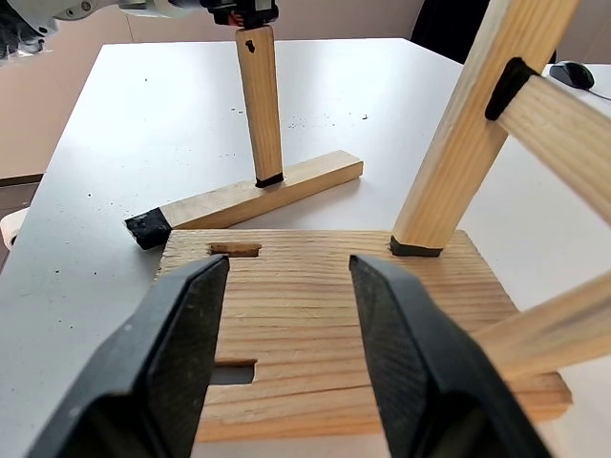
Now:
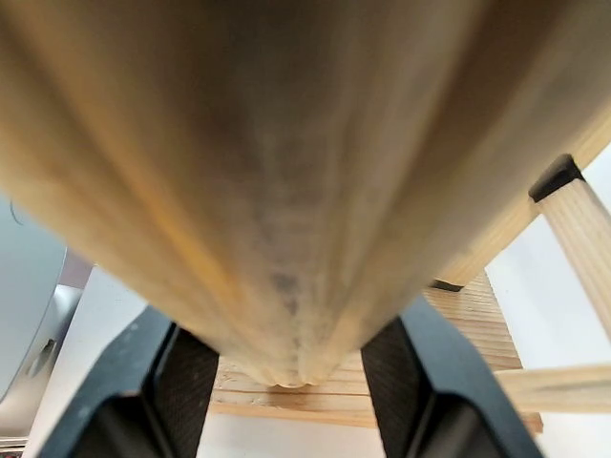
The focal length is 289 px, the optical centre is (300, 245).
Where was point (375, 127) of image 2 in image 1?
out of view
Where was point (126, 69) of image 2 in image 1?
out of view
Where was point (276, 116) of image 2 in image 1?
out of view
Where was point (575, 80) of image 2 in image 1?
out of view
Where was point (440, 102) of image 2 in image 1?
out of view
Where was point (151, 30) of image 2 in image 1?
out of view
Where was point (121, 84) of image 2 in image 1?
out of view
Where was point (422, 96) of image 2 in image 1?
out of view
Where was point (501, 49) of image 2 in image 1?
out of view
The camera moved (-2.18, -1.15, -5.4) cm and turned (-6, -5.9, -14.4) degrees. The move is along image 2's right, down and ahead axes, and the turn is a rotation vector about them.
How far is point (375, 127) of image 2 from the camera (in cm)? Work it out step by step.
In image 1: out of view, so can't triangulate
Depth by eye ≈ 4.4 cm
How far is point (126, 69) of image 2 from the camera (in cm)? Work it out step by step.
In image 1: out of view, so can't triangulate
Depth by eye ≈ 4.3 cm
